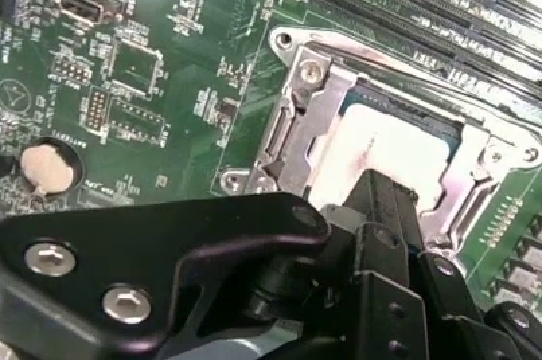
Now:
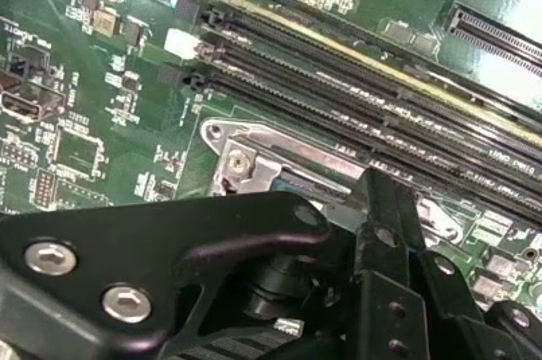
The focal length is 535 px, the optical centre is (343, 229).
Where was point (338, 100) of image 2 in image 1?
[420, 2]
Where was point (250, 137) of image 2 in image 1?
[324, 45]
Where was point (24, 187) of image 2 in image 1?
[75, 107]
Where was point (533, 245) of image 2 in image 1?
out of view
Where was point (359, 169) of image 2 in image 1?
[438, 82]
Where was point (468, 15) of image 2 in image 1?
out of view
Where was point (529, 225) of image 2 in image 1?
out of view
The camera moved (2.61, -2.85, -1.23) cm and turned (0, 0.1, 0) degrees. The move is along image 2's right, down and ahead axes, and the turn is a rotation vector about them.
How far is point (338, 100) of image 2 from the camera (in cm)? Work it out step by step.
In image 1: (420, 2)
Lens distortion: small
With the camera's turn undone = (420, 2) rotated by (0, -0.1, 0) degrees = (419, 2)
Disparity in y = 2 - 100 = -98 px
Pixels from centre = 2 - 229 = -227 px
Depth = (focal length * move down - pixels from centre * move ahead) / disparity = (535 * (-2.85) - (-227) * (-1.23)) / (-98) = (-1524.75 - 279.21) / (-98) = -1803.96 / (-98) = 18.4 cm
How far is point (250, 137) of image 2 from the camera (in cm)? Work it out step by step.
In image 1: (324, 45)
Lens distortion: small
With the camera's turn undone = (324, 45) rotated by (0, -0.1, 0) degrees = (323, 45)
Disparity in y = 45 - 137 = -92 px
Pixels from centre = 45 - 229 = -184 px
Depth = (focal length * move down - pixels from centre * move ahead) / disparity = (535 * (-2.85) - (-184) * (-1.23)) / (-92) = (-1524.75 - 226.32) / (-92) = -1751.07 / (-92) = 19.0 cm
